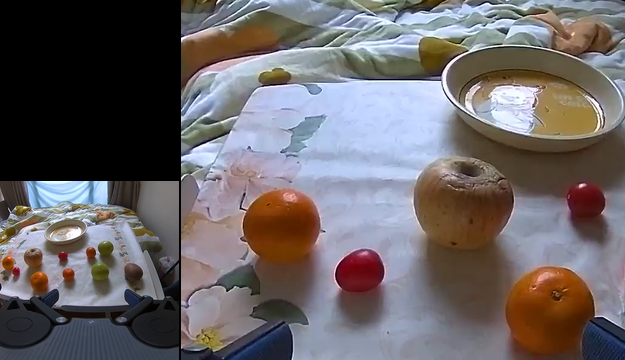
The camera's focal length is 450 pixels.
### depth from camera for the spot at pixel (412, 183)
15.3in

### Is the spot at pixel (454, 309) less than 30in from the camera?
Yes

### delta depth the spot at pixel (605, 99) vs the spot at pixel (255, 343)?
13.6in

